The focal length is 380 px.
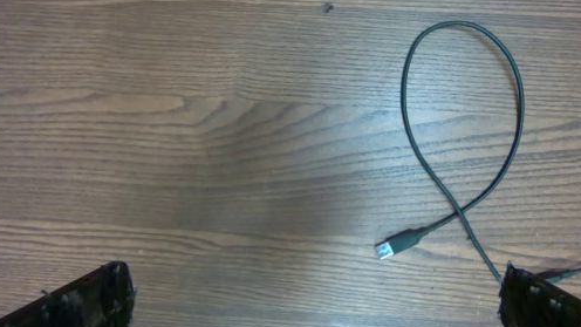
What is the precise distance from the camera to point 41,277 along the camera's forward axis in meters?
0.382

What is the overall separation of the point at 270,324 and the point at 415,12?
0.319m

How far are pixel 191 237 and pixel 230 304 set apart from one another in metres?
0.072

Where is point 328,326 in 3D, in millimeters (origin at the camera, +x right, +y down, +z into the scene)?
(36, 152, 359)

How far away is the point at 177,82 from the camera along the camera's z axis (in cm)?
35.9

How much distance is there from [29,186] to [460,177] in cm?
40.3

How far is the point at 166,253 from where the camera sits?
36.9 cm

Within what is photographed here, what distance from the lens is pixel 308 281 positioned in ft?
1.174

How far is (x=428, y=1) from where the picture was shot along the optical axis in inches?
13.08

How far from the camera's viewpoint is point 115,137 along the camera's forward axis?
36.7 cm

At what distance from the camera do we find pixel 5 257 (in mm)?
384

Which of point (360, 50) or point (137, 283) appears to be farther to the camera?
point (137, 283)

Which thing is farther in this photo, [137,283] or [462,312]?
[137,283]

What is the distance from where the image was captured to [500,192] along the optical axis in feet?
1.102

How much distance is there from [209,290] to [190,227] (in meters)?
0.061

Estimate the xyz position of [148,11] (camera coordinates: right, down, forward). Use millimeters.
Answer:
(-131, -141, 358)

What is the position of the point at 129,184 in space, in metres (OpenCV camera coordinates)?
(-0.149, 0.019, 0.369)

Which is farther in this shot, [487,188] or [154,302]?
[154,302]

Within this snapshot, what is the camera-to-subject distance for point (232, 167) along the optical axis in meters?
0.358

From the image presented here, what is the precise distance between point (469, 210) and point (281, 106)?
19.8 centimetres

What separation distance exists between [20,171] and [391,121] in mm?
351
